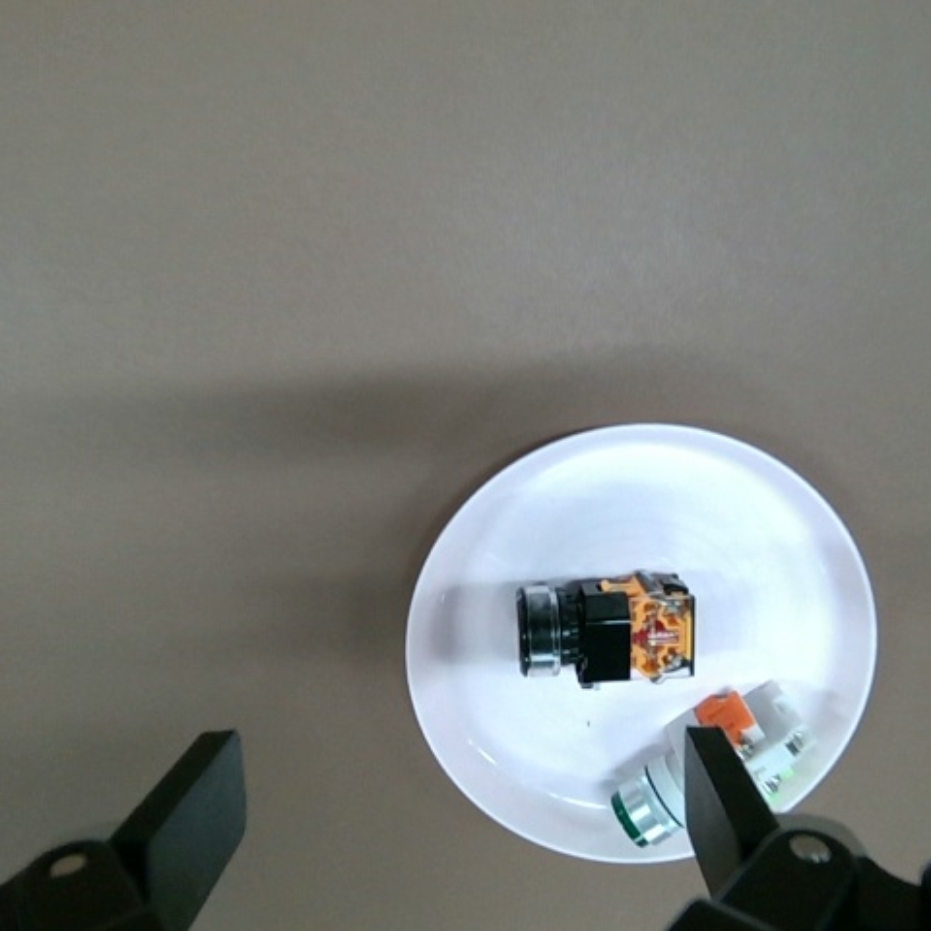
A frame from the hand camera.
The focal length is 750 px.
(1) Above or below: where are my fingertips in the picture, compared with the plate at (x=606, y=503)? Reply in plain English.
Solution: In the picture, the fingertips are below the plate at (x=606, y=503).
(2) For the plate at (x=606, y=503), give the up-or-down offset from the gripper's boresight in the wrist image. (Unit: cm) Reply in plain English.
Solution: In the gripper's frame, the plate at (x=606, y=503) sits relative to its pointing line, up or down, at 3.0 cm up.
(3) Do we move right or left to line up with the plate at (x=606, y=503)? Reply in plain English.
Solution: Relative to my fingers, the plate at (x=606, y=503) is on my right.
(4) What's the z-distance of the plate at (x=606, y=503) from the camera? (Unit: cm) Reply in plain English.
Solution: Relative to the camera, the plate at (x=606, y=503) sits at a depth of 29.9 cm.
